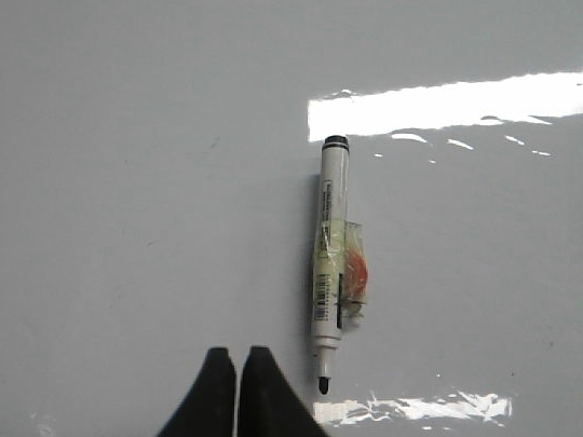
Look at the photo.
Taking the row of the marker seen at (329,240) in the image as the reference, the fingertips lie below it.
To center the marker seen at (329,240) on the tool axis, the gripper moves 0.049 m to the right and 0.025 m down.
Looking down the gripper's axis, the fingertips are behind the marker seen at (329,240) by 0.153 m.
